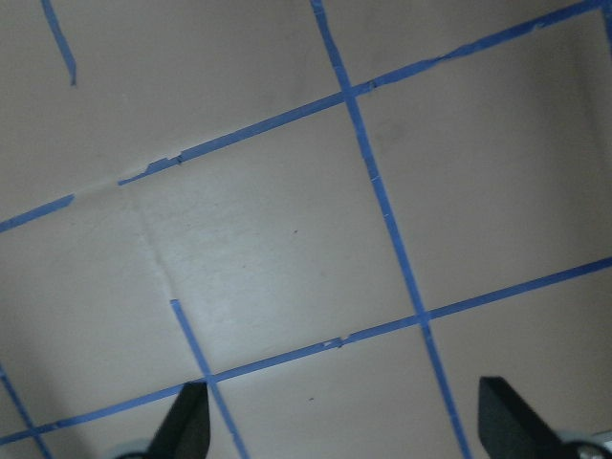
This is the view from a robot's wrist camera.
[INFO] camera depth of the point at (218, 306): 0.481 m
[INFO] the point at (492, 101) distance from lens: 0.412 m
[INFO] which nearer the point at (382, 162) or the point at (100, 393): the point at (382, 162)
